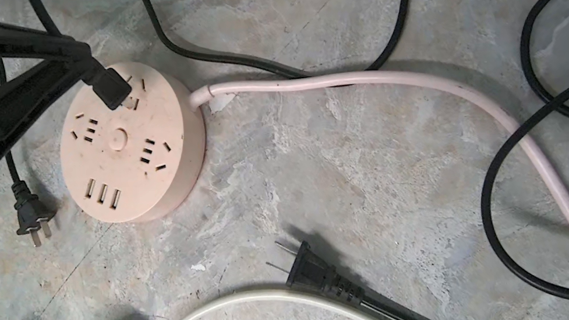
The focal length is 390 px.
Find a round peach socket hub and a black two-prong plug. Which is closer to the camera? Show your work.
Round peach socket hub: pixel (134, 150), depth: about 27.5 cm
Black two-prong plug: pixel (32, 211), depth: about 31.9 cm
Depths: 27.5 < 31.9
Closer: round peach socket hub
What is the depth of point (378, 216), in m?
0.24
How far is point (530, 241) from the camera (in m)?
0.22
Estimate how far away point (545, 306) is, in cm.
21.0
